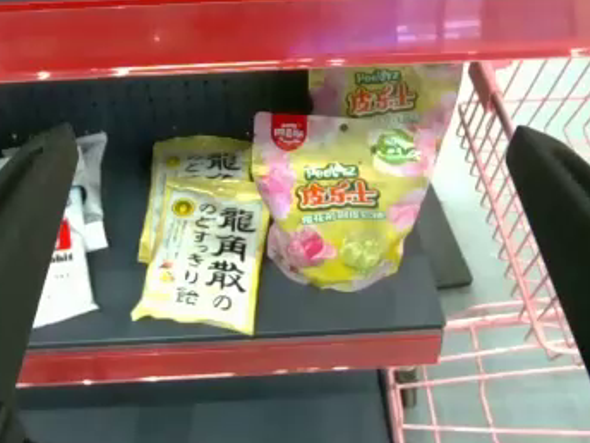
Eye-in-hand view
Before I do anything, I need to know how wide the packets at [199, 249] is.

Approximately 12.0 cm.

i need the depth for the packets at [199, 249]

64.1 cm or so.

